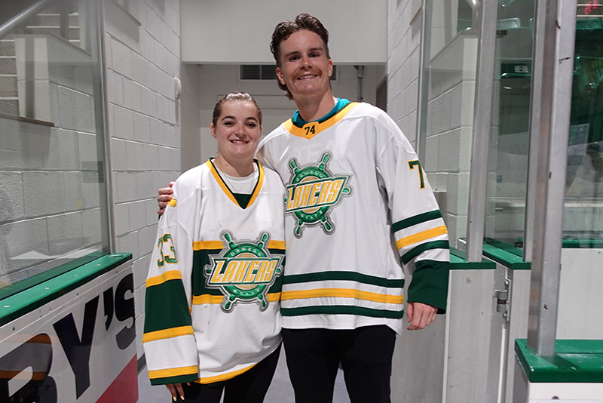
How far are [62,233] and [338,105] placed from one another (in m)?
1.13

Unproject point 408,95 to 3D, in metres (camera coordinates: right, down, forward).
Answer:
(0.81, -0.79, 3.02)

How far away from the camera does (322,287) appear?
115 centimetres

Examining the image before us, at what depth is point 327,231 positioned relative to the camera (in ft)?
3.80

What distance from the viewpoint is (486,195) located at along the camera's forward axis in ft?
4.72

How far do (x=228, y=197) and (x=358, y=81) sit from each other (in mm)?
4260

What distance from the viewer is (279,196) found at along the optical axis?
1.26 m

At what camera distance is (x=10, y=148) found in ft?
4.10

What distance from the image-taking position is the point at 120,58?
247 cm

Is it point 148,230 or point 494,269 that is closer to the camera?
point 494,269

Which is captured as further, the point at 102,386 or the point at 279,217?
the point at 102,386

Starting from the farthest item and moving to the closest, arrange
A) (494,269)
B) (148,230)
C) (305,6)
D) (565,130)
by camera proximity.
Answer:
1. (305,6)
2. (148,230)
3. (494,269)
4. (565,130)

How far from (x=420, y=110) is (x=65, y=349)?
78.2 inches

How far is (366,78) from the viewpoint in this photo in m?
5.05

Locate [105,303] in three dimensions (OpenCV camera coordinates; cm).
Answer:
(-76, 40, 156)

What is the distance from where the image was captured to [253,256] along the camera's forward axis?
1.18m

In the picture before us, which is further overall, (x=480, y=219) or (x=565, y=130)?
(x=480, y=219)

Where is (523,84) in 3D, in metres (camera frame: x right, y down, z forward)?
(0.79, -0.42, 1.43)

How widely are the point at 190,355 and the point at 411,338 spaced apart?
102 cm

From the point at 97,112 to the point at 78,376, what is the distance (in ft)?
3.42

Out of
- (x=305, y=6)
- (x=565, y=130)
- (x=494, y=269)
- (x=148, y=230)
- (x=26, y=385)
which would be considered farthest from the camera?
(x=305, y=6)

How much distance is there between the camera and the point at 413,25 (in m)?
2.83

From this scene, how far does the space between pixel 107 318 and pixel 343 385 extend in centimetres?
144
